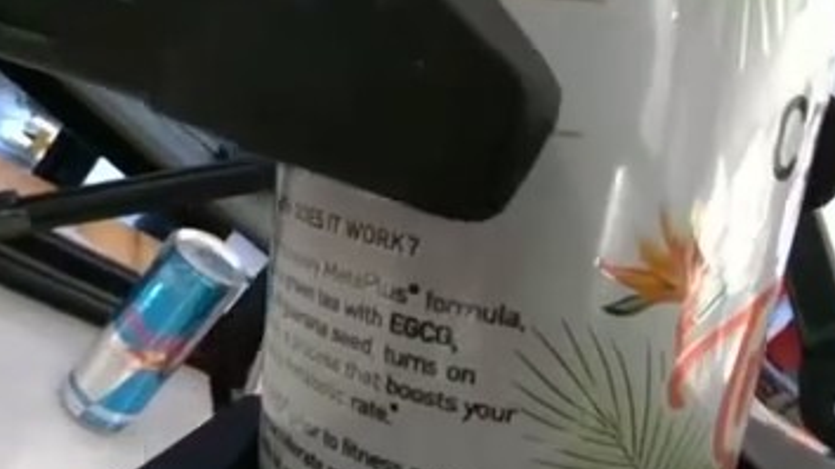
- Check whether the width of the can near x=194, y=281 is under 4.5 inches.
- yes
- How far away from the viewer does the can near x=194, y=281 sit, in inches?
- ~17.7 inches
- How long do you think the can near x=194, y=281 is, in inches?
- ~5.6 inches
